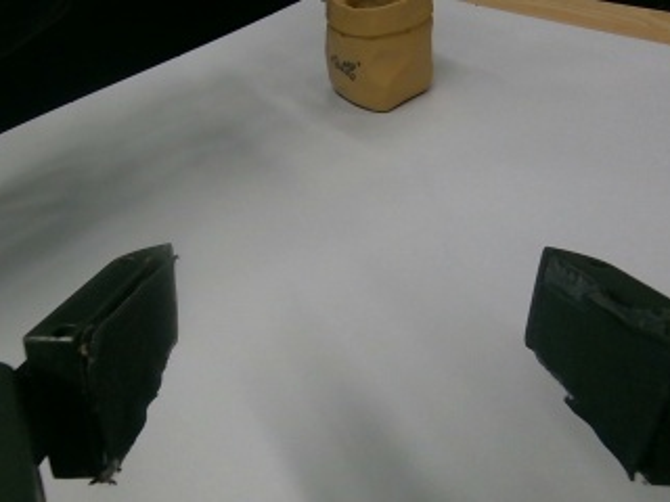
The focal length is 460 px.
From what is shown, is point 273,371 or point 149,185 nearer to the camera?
point 273,371

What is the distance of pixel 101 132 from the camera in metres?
0.403

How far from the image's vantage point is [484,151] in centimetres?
29.5

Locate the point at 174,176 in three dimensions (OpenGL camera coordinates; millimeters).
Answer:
(-120, 56, -334)

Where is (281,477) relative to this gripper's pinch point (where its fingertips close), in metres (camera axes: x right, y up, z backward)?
(-0.023, -0.083, -0.065)

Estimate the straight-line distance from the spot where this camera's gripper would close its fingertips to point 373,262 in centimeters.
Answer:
13.5

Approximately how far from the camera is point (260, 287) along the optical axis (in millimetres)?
246

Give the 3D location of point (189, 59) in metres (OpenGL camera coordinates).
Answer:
(-0.158, 0.208, -0.483)

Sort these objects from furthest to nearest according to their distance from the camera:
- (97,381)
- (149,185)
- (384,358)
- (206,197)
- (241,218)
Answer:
1. (149,185)
2. (206,197)
3. (241,218)
4. (384,358)
5. (97,381)

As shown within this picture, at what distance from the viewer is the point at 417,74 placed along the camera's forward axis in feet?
1.093

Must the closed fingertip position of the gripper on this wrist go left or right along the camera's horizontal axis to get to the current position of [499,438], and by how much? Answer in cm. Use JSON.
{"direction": "right", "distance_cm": 6.0}

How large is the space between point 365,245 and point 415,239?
28mm

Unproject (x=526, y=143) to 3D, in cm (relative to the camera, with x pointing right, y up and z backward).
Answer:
(12.0, 6.8, -29.3)

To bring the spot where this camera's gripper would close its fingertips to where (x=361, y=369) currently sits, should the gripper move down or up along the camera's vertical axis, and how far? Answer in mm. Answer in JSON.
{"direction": "down", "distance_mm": 46}

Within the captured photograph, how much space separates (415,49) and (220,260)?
19.8 cm

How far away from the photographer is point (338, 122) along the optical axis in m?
0.347

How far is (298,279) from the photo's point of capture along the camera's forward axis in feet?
0.807

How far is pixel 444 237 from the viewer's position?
251 millimetres

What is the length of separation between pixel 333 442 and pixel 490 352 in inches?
3.04

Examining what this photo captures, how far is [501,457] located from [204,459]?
11.8 centimetres

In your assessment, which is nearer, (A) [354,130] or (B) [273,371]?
(B) [273,371]

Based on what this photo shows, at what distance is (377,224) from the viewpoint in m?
0.265

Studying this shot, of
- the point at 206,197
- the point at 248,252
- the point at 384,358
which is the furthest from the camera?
the point at 206,197

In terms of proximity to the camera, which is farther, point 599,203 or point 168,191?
point 168,191

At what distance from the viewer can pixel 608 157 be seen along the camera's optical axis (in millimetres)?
272

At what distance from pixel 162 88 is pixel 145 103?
0.089 ft

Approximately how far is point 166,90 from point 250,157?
0.563ft
